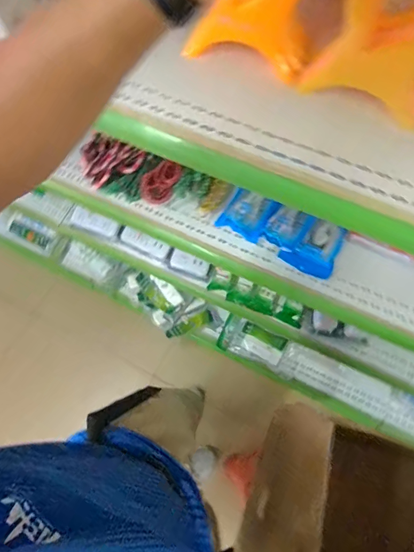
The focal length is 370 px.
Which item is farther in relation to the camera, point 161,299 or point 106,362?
point 106,362

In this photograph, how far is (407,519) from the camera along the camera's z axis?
82.1 cm

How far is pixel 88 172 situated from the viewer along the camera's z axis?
781mm

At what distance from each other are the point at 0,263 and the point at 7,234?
27.6cm

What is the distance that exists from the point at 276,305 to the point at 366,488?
493 mm

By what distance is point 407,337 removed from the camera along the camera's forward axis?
0.71 meters

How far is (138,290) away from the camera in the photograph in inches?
55.53

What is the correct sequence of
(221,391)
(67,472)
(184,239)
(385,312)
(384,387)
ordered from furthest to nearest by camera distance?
(221,391)
(384,387)
(184,239)
(385,312)
(67,472)

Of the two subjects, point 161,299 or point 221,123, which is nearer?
point 221,123

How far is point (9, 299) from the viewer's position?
182.7 centimetres

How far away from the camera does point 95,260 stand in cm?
149.0

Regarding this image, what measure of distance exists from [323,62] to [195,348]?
4.121 feet

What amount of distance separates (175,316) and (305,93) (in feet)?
3.27

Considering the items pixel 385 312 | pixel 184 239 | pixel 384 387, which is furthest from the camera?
pixel 384 387

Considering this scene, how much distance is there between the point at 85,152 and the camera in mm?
807

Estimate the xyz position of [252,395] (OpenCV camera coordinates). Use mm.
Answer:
(172, 450, 1417)

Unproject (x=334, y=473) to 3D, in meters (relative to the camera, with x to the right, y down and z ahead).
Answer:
(0.336, 0.520, 0.999)

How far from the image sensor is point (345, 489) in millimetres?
968

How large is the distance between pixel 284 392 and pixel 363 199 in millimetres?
1057

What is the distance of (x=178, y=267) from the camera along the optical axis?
3.467 ft

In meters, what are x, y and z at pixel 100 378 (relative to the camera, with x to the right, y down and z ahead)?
(-0.456, 0.434, 1.593)

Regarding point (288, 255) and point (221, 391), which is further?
point (221, 391)

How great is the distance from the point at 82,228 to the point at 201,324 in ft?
1.81
